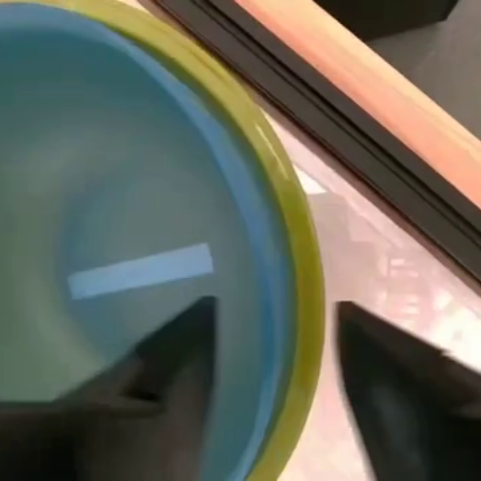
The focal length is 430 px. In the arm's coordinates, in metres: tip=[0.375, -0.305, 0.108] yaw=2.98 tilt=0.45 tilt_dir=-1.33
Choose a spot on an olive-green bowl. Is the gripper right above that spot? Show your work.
Olive-green bowl: at (303, 287)
Spot straight below the gripper: (279, 312)
Error right in the image ≈ 0.007 m
Error up in the image ≈ 0.007 m
Image right, in the arm's axes = (cos(yaw), sin(yaw)) = (cos(2.98), sin(2.98)) = (-0.987, 0.161)
Image up, in the arm's axes = (-sin(yaw), cos(yaw)) = (-0.161, -0.987)
Move = error right × image right + error up × image up = 0.007 × (-0.987, 0.161) + 0.007 × (-0.161, -0.987) = (-0.008, -0.006) m
New position = tip + move = (0.375, -0.305) + (-0.008, -0.006) = (0.367, -0.311) m
Distance to move = √((-0.008)² + (-0.006)²) = 0.010 m
Lined up (within 0.02 m)? 0.010 < 0.02, so yes
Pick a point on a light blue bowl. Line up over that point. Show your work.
Light blue bowl: at (46, 227)
Spot straight below the gripper: (279, 312)
Error right in the image ≈ -0.095 m
Error up in the image ≈ 0.027 m
Image right, in the arm's axes = (cos(yaw), sin(yaw)) = (cos(2.98), sin(2.98)) = (-0.987, 0.161)
Image up, in the arm's axes = (-sin(yaw), cos(yaw)) = (-0.161, -0.987)
Move = error right × image right + error up × image up = -0.095 × (-0.987, 0.161) + 0.027 × (-0.161, -0.987) = (0.089, -0.042) m
New position = tip + move = (0.375, -0.305) + (0.089, -0.042) = (0.464, -0.347) m
Distance to move = √(0.089² + (-0.042)²) = 0.098 m
Lined up before the move (within 0.02 m)? 0.098 ≥ 0.02, so no
